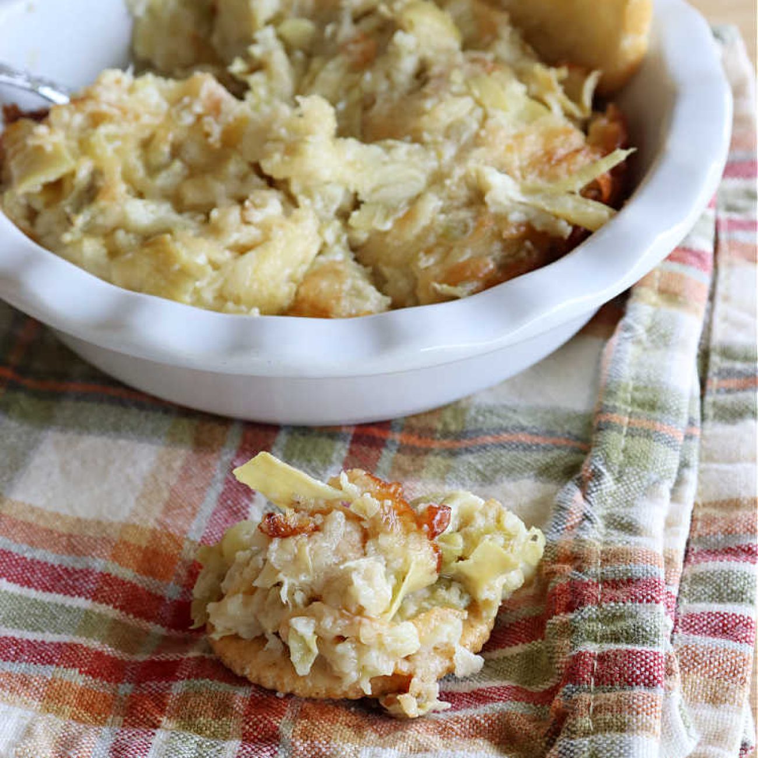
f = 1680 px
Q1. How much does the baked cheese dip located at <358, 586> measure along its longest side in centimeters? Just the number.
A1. 6.0

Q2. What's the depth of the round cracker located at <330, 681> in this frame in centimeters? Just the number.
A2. 29.2

